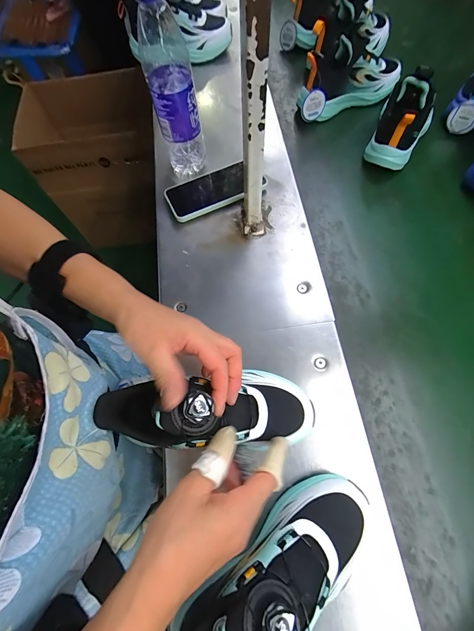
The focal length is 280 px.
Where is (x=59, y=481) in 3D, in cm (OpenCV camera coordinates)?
(-13.2, 12.4, 21.2)

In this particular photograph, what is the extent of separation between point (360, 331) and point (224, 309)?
0.636ft

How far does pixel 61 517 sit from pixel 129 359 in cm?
22.0

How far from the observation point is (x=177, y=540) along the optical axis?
0.19 metres

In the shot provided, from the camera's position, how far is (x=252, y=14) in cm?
21.3

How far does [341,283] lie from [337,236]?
0.268ft

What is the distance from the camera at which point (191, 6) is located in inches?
22.15

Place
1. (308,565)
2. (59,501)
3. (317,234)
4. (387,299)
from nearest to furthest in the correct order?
(59,501), (308,565), (387,299), (317,234)

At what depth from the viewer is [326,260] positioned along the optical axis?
44.2 centimetres

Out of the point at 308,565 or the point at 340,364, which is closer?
the point at 308,565

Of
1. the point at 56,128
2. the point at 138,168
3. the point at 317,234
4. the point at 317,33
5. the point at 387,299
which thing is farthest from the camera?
the point at 56,128

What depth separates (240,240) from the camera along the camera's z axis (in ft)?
1.43

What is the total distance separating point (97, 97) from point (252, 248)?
0.97 metres

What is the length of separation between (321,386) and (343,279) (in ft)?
0.55

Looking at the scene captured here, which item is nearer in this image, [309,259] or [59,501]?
[59,501]

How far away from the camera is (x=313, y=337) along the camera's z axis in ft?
1.24

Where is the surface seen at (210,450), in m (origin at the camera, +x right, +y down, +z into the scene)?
(-0.022, 0.114, 0.240)

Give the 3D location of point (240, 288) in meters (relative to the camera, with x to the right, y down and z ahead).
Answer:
(0.005, -0.039, 0.414)

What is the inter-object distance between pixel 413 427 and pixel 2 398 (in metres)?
0.41

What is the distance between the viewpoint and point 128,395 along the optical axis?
27.9 cm

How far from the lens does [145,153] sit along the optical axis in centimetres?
91.5

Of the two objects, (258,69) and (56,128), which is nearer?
(258,69)

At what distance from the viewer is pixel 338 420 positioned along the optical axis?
0.34 m
